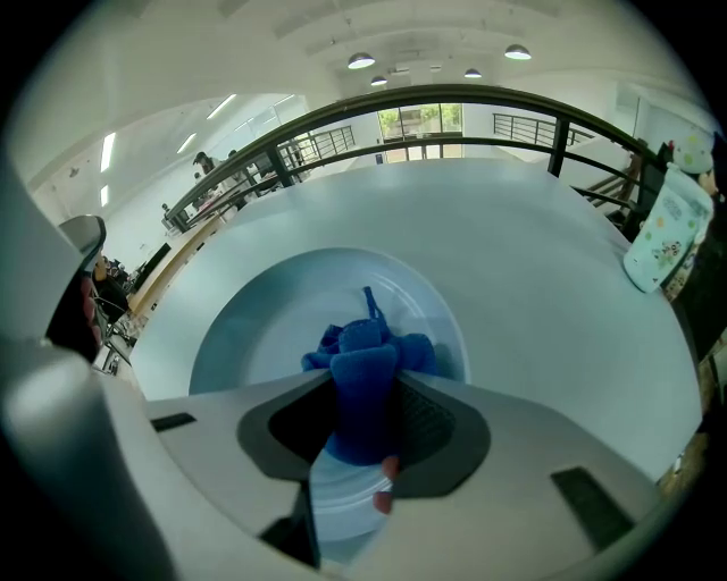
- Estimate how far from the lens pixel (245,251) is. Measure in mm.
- Approximately 338 mm.
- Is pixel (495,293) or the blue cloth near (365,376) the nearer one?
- The blue cloth near (365,376), I think.
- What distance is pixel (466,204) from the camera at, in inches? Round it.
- 10 in from the camera.
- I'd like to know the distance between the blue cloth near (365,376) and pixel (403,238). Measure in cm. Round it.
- 19 cm or so.
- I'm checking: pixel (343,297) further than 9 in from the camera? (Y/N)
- N
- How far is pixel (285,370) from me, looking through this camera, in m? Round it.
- The depth is 0.15 m.
